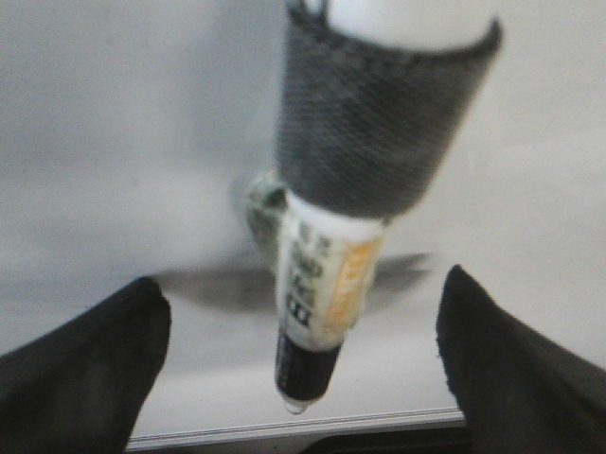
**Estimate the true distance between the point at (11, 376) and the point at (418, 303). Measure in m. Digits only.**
0.12

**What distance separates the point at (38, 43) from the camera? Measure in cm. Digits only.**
8

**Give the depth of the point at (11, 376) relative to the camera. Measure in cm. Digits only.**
7

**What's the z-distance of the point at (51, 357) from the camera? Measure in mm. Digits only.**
79

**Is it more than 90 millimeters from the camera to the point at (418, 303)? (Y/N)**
Y

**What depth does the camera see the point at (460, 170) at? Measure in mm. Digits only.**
116

